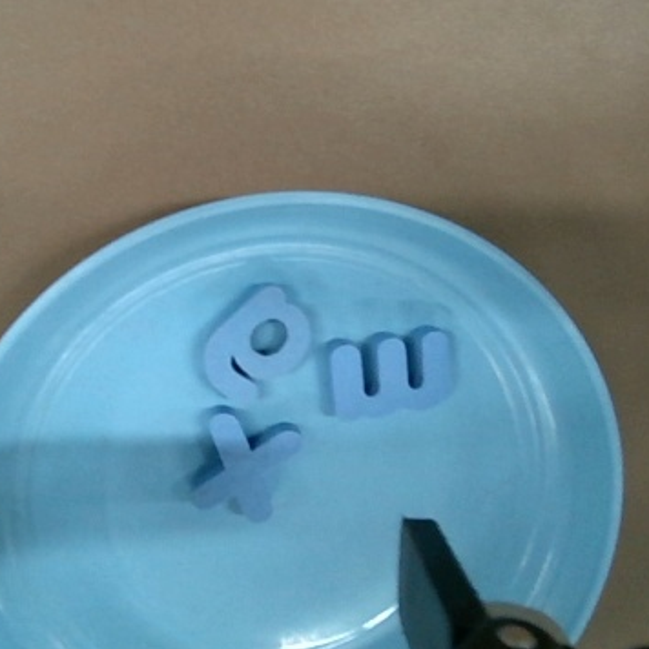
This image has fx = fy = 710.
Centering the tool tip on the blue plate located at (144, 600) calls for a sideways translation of 2 centimetres left.
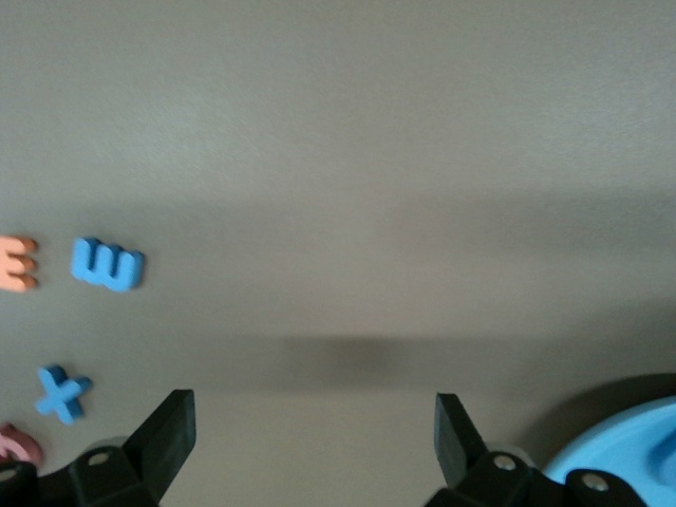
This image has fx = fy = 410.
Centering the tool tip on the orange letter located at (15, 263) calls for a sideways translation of 18 centimetres left.
